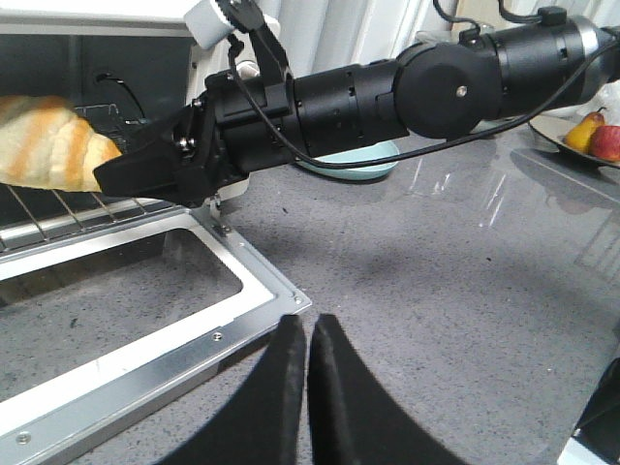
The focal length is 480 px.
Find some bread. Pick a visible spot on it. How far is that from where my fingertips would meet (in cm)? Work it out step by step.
Where the fingertips would meet: at (308, 349), depth ≈ 11.6 cm
Bread: at (50, 147), depth ≈ 32.8 cm
Ahead = object depth - fingertip depth = 32.8 - 11.6 = 21.2 cm
Right of the fingertips ≈ -17.6 cm
Down from the fingertips ≈ -7.8 cm
Distance = √(ahead² + right² + down²) = √(21.2² + (-17.6)² + (-7.8)²) = 28.6 cm
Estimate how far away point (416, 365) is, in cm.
39.2
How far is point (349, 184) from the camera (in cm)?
63.6
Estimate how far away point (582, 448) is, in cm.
35.8
